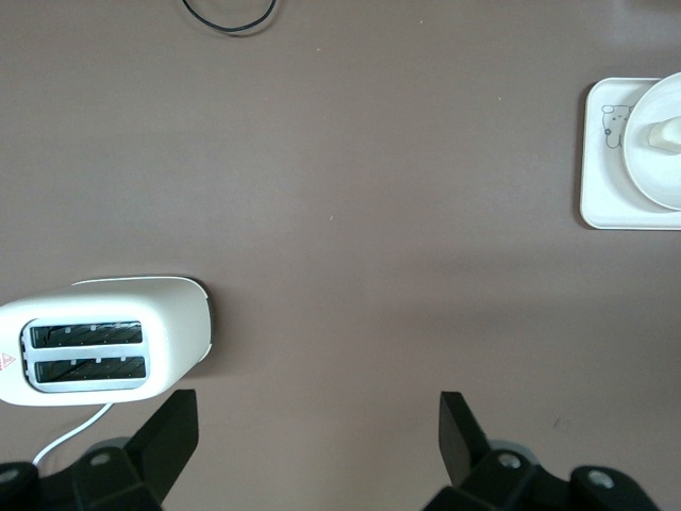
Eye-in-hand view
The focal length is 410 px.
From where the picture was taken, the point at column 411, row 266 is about 628 millimetres away.
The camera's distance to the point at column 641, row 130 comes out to 615 millimetres.
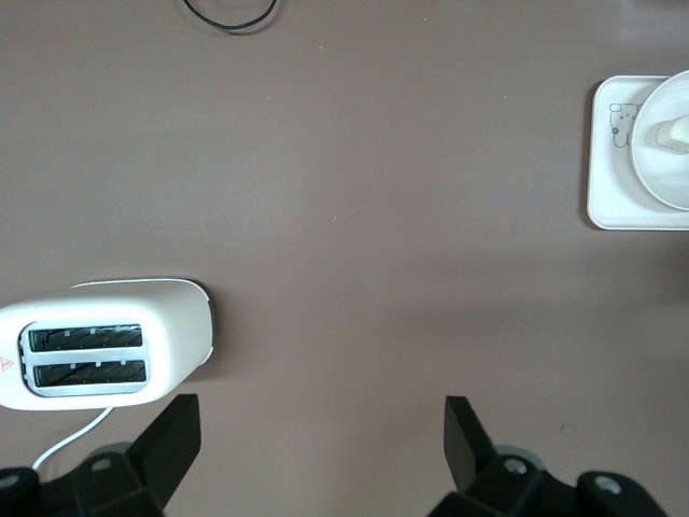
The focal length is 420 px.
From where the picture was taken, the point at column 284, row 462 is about 647 millimetres away.
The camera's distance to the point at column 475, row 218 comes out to 621 millimetres.
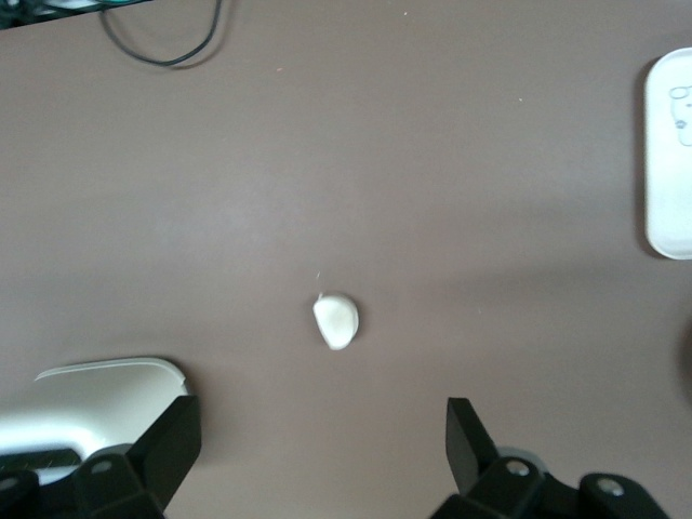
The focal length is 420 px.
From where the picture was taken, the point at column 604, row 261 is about 478 millimetres away.
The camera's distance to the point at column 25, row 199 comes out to 531 millimetres.
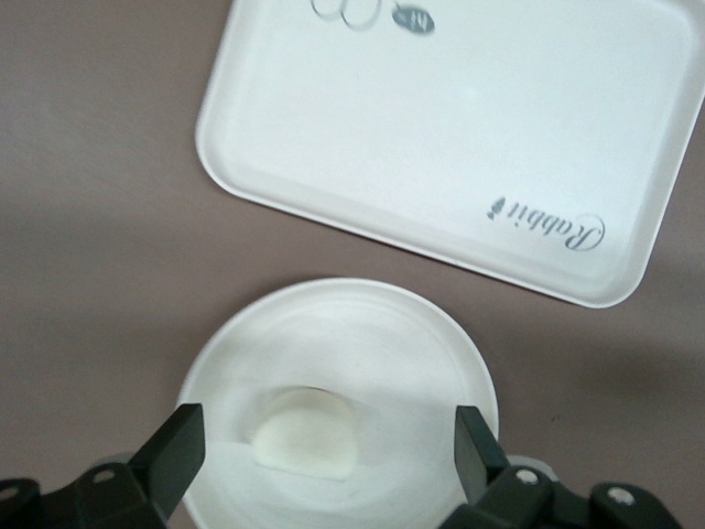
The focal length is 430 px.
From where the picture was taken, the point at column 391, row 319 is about 268 millimetres away.
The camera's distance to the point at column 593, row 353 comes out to 302 millimetres.
